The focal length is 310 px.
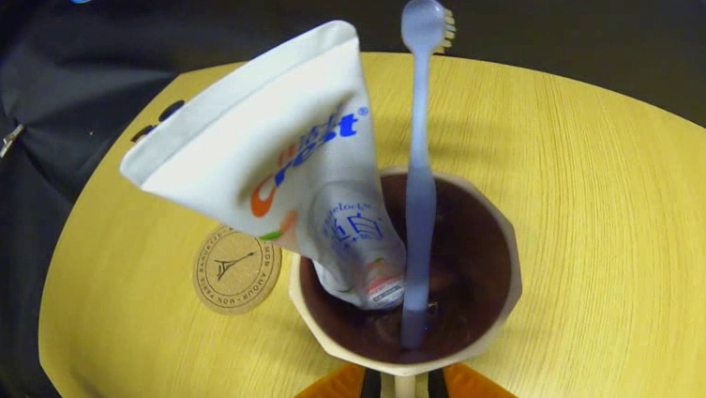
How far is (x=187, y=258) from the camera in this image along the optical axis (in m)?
0.255

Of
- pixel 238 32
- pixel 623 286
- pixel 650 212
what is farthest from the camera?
pixel 238 32

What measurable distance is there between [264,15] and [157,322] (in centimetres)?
42.1

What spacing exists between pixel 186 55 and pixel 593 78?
641 mm

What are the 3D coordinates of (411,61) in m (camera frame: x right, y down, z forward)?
(0.066, -0.198, 0.340)

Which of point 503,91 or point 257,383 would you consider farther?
point 503,91

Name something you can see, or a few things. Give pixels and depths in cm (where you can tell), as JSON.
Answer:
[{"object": "coaster", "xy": [237, 268], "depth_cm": 23.6}, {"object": "cup", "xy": [493, 321]}]

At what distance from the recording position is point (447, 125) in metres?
0.270

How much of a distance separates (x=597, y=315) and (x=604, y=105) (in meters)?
0.269

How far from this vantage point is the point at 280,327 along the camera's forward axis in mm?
200

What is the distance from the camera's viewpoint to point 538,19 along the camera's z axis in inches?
8.43

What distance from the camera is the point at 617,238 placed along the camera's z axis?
6.60 inches

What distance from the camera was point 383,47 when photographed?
352 mm

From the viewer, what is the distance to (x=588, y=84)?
0.263m

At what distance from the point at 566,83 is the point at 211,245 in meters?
0.435

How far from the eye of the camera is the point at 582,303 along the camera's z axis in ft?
0.499

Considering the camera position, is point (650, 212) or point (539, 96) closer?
point (650, 212)

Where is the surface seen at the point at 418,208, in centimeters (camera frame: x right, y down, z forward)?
(2.1, 0.3, 9.5)
